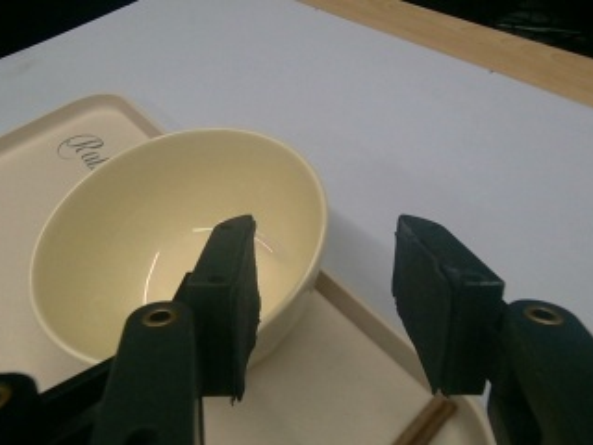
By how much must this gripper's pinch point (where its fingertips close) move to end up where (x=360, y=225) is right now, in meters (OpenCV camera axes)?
(0.031, -0.005, 0.127)

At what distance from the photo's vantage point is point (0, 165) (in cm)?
30.6

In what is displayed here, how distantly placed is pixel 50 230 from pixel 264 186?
0.101m

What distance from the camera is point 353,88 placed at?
0.328 metres

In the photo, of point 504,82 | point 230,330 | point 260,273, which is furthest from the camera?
point 504,82

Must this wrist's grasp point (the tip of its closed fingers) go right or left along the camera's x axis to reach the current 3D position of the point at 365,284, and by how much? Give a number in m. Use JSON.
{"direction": "right", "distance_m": 0.030}

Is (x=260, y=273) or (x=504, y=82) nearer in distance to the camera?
(x=260, y=273)

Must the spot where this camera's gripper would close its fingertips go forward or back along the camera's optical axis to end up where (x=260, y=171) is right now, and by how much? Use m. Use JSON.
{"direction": "forward", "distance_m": 0.093}

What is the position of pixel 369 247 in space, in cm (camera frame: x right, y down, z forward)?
(4.1, 1.4, 22.9)

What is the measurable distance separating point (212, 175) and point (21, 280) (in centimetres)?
13.3

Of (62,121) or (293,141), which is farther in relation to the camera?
(62,121)

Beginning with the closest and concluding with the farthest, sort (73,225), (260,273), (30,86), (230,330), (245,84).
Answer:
(230,330) → (73,225) → (260,273) → (245,84) → (30,86)

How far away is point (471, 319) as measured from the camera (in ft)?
0.235

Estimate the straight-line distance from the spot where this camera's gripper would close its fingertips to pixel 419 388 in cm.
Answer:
10.3

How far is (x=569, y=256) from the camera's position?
0.702 ft

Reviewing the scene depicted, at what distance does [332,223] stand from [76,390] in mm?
192

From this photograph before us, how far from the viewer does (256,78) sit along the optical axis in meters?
0.350

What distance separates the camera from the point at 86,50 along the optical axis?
0.420 metres

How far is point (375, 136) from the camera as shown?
288 mm

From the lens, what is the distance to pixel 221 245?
0.279 feet

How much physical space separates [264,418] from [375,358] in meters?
0.056

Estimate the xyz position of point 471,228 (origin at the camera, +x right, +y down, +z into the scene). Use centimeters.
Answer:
(10.0, 0.4, 23.1)

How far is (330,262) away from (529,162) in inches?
5.79

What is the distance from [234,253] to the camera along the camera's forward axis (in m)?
0.082

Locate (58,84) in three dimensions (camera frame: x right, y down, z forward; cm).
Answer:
(-22.9, -13.3, 38.1)

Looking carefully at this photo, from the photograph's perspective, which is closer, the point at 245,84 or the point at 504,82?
the point at 504,82

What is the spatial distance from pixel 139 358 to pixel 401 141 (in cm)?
25.6
